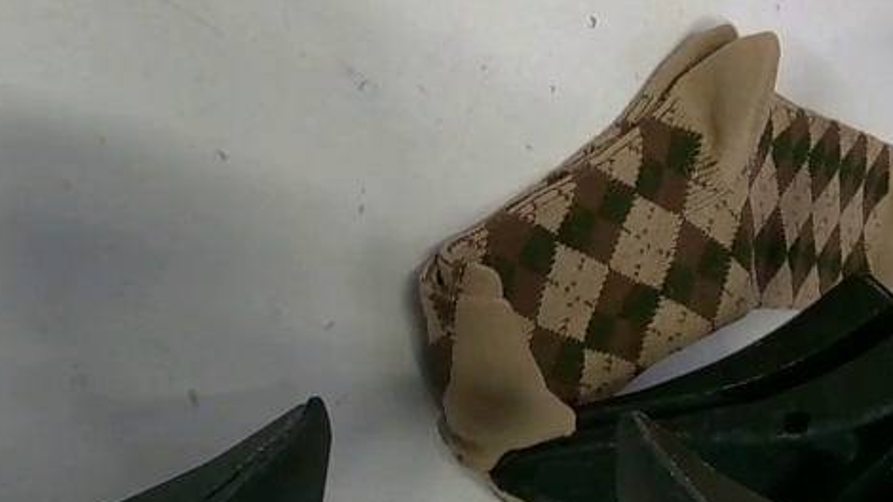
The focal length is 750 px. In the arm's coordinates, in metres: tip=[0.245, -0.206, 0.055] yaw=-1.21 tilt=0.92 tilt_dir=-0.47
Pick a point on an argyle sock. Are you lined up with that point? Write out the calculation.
Argyle sock: pixel (721, 202)
Going straight down, the gripper lands at: (345, 365)
Offset right in the image ≈ 0.131 m
Offset up in the image ≈ 0.030 m
Image right, in the arm's axes = (cos(yaw), sin(yaw)) = (cos(-1.21), sin(-1.21)) = (0.353, -0.936)
Image up, in the arm's axes = (-sin(yaw), cos(yaw)) = (0.936, 0.353)
Move = offset right × image right + offset up × image up = 0.131 × (0.353, -0.936) + 0.030 × (0.936, 0.353) = (0.074, -0.112) m
Target = tip + move = (0.245, -0.206) + (0.074, -0.112) = (0.319, -0.318) m
Length of the move = √(0.074² + (-0.112)²) = 0.134 m
Lined up (within 0.02 m)? 0.134 ≥ 0.02, so no
